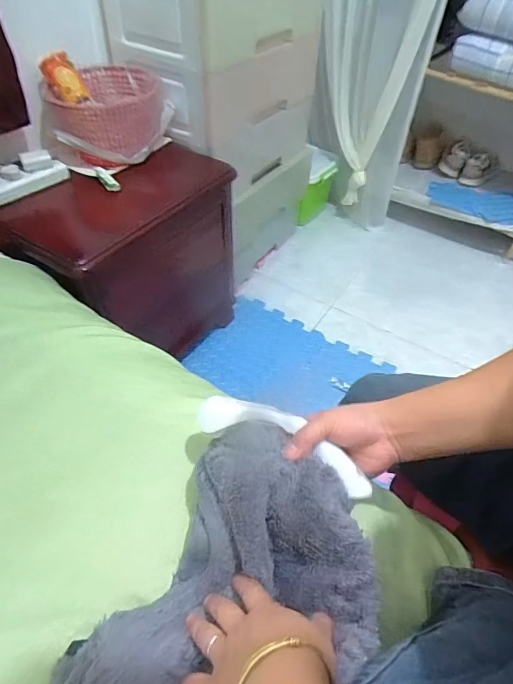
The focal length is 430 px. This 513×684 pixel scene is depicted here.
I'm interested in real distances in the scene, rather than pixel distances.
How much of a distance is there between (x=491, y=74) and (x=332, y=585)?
1.38 meters

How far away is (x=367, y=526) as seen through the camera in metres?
0.45

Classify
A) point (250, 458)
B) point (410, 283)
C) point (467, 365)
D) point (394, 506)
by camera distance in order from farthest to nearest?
point (410, 283) → point (467, 365) → point (394, 506) → point (250, 458)

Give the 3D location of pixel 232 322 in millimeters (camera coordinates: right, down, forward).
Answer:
(-68, -56, 1235)

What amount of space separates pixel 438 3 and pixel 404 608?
1.44 meters

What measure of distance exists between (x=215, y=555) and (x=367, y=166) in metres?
1.46

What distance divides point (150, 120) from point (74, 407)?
2.117 feet

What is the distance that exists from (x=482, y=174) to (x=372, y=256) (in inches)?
20.68

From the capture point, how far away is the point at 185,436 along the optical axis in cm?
49.6

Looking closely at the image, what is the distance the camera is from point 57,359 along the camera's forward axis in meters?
0.55

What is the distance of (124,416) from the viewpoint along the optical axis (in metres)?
0.50

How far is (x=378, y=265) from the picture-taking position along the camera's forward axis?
146.3 centimetres

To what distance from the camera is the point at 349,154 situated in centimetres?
147.2

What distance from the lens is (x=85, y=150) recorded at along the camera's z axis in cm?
85.9

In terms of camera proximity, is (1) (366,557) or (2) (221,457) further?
(2) (221,457)

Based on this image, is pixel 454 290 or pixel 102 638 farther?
pixel 454 290

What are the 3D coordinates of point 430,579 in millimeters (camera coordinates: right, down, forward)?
(172, 235, 428)

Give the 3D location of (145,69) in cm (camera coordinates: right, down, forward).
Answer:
(-23.5, -57.4, 91.0)

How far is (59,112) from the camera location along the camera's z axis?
800 mm

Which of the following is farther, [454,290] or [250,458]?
[454,290]

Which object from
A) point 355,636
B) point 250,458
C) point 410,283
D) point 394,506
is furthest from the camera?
point 410,283

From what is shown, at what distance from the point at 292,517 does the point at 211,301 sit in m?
0.86

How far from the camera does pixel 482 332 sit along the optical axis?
1255mm
